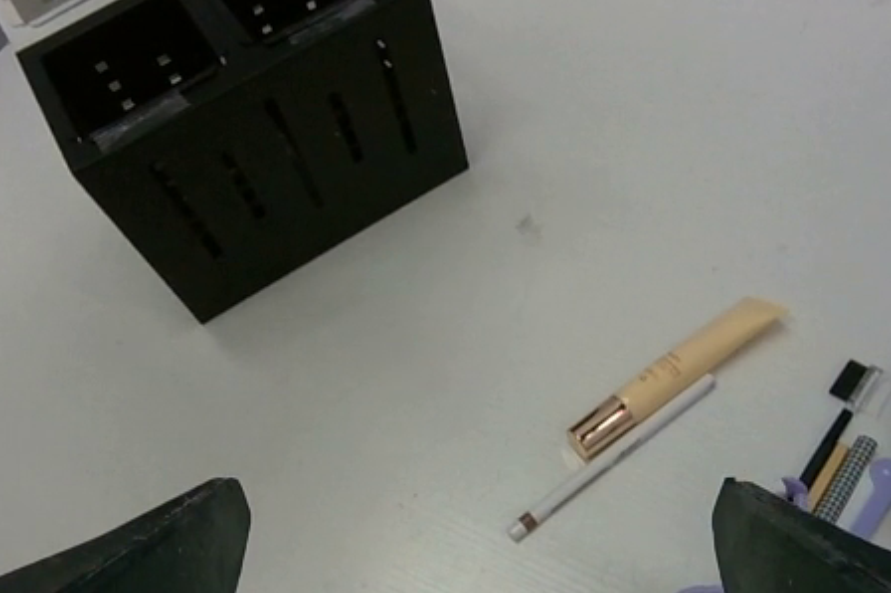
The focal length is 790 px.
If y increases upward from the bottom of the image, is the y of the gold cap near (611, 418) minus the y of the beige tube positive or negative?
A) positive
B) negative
B
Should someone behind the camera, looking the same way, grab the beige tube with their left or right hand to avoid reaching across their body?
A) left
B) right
B
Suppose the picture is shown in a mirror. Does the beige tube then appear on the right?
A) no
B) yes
A
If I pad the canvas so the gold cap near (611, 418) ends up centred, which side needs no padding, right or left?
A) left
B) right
A
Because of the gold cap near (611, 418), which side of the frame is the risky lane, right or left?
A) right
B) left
A
